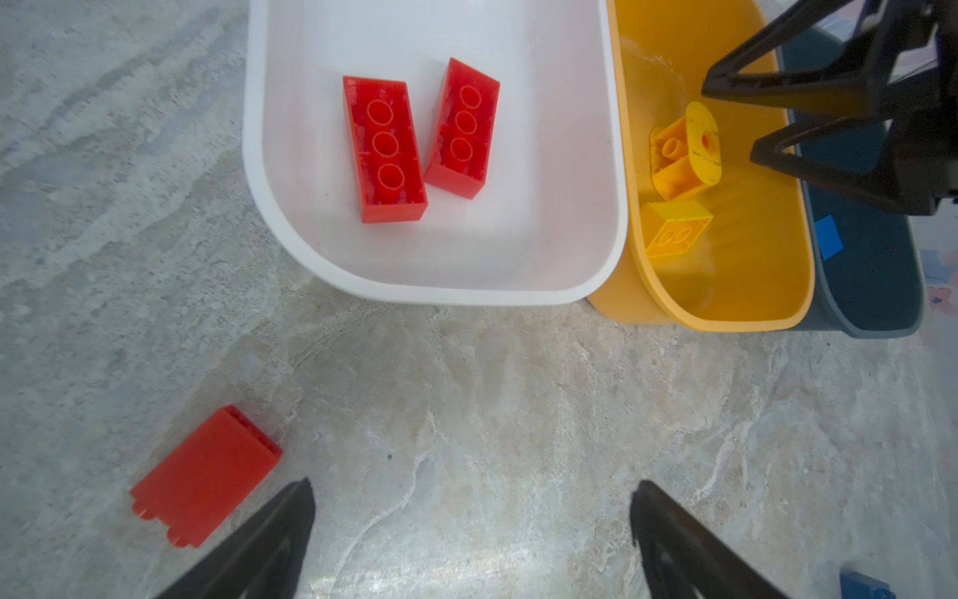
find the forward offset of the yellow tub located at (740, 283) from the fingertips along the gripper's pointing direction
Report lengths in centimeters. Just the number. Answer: 17.5
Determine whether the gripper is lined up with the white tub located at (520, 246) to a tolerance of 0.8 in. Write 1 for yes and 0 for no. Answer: 0
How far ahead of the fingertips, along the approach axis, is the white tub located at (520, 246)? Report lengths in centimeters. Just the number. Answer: 14.5
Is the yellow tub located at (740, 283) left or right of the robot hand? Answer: right
